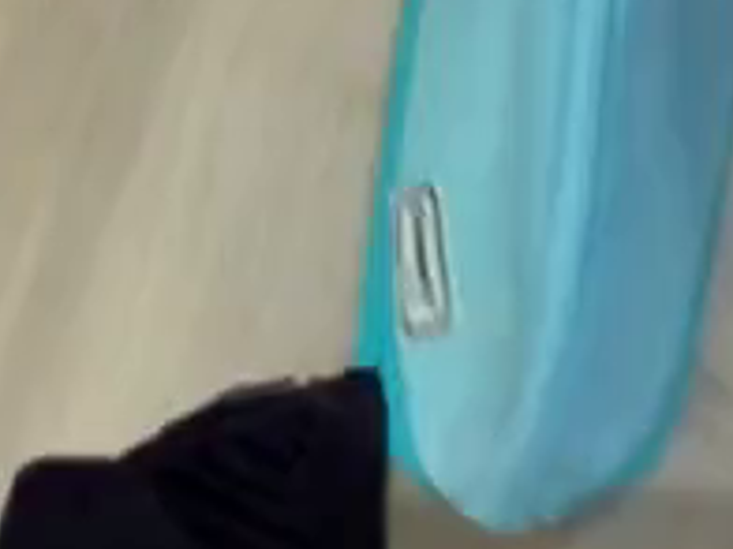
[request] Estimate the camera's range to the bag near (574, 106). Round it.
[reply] 26 centimetres from the camera.
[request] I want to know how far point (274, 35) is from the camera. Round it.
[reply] That's 37 centimetres.
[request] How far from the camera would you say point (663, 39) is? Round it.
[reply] I'd estimate 28 centimetres.
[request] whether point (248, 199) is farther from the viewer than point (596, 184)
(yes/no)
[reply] Yes.
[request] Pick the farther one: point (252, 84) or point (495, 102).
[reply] Point (252, 84) is the farther one.
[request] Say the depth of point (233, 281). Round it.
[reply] Point (233, 281) sits about 35 centimetres away.
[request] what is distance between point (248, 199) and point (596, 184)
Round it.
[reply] About 12 centimetres.
